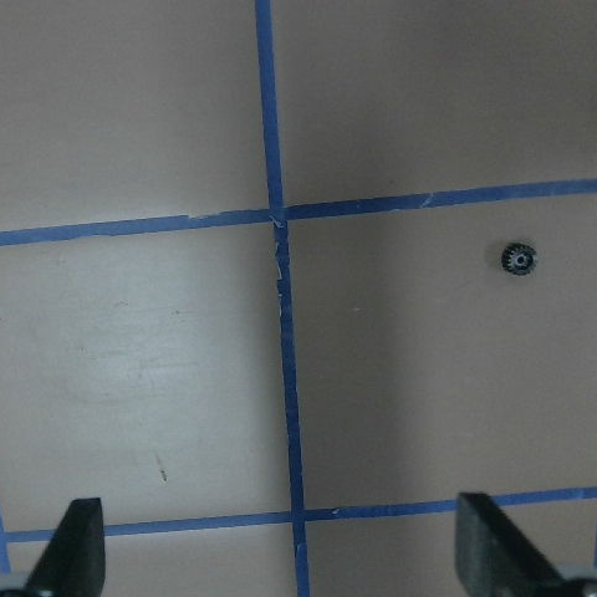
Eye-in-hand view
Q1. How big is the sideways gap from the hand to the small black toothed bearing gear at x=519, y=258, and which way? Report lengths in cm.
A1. Right by 19 cm

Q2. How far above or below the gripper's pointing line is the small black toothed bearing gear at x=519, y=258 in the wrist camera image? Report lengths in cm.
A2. Up by 6 cm

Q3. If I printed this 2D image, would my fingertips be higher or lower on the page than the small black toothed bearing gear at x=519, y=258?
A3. Lower

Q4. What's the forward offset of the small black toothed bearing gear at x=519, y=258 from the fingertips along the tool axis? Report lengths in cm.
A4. 25 cm

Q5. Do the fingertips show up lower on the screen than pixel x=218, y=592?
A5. No

